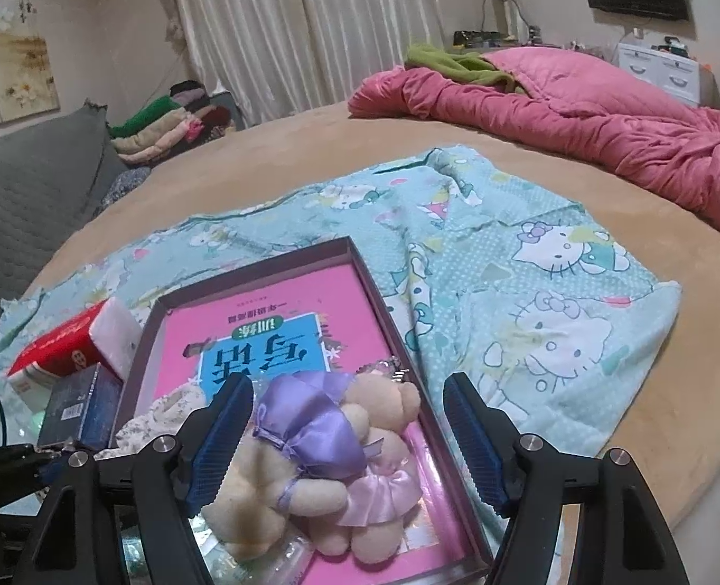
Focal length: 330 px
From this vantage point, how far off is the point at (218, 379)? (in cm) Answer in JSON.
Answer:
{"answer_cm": 24.6}
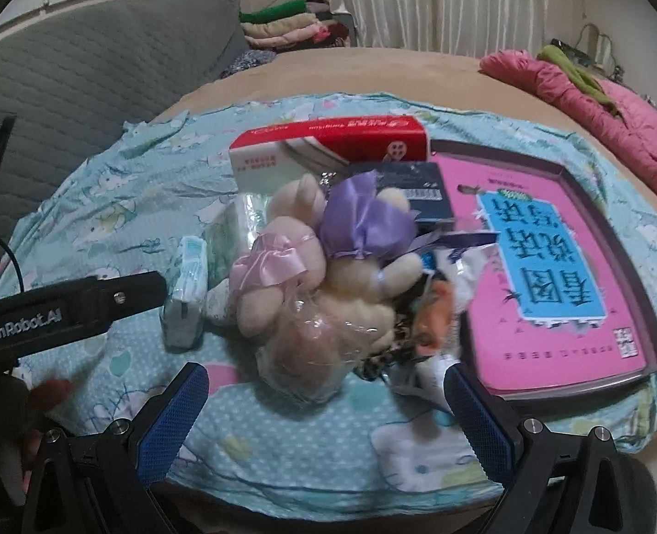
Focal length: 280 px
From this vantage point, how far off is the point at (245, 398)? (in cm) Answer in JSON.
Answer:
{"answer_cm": 16.4}
